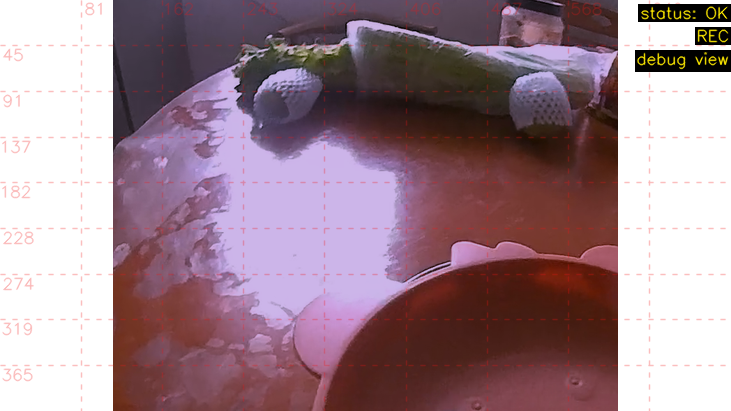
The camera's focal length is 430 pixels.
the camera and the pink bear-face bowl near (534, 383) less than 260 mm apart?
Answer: yes
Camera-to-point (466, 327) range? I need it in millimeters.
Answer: about 158 mm
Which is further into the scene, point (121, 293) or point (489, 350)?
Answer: point (121, 293)
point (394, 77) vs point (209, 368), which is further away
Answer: point (394, 77)
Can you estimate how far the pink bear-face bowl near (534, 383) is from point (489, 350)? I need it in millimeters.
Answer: about 23 mm
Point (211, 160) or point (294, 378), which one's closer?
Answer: point (294, 378)
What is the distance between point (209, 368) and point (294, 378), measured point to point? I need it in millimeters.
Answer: about 41 mm
